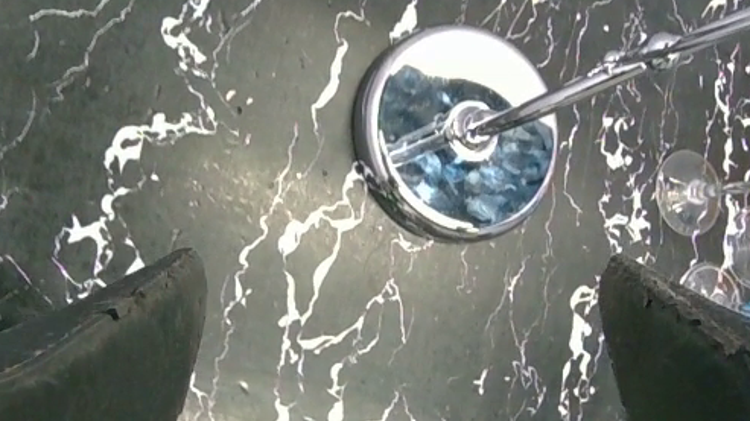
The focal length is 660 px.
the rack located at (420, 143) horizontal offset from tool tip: 0.8 centimeters right
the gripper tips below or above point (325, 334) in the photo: above
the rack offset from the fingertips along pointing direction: 20.3 centimeters
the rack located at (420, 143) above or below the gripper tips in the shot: above
